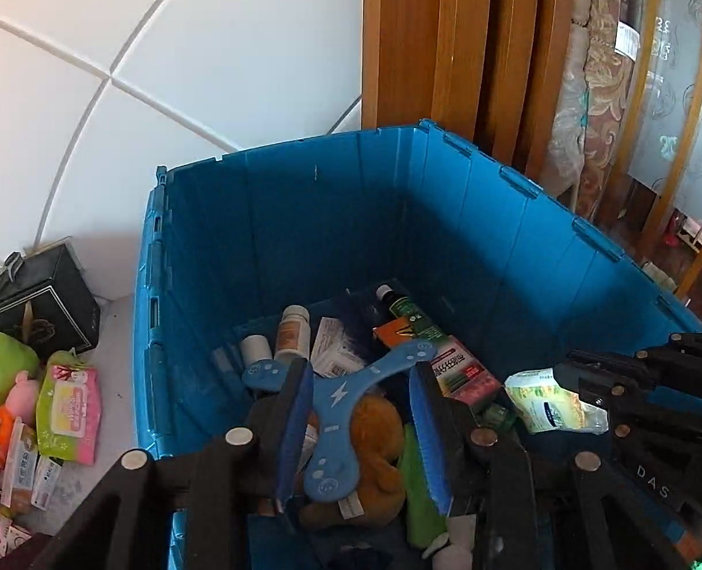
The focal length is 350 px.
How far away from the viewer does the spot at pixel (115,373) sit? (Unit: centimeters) Close to 48 centimeters.
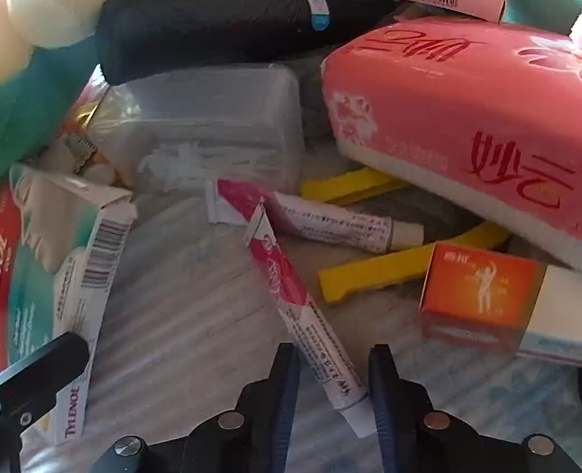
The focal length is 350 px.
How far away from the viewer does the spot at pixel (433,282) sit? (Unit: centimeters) Close to 10 centimeters.
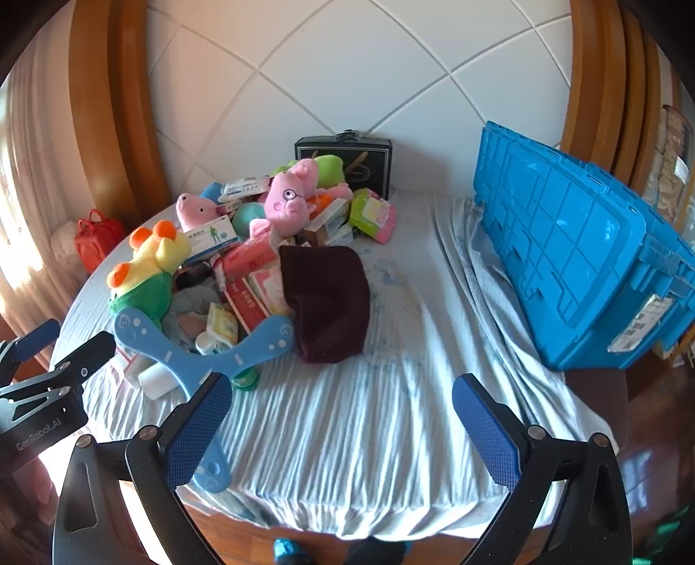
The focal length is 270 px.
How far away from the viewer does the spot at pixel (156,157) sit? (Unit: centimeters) Close to 74 centimeters.
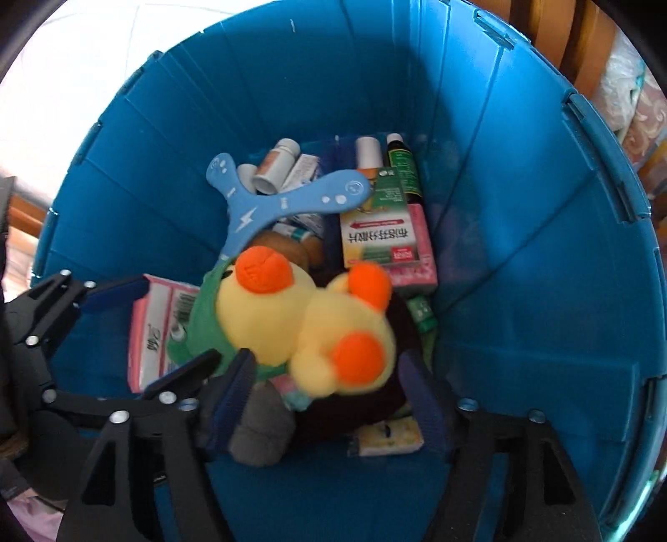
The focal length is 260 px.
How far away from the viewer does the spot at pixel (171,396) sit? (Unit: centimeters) Close to 7 centimeters.
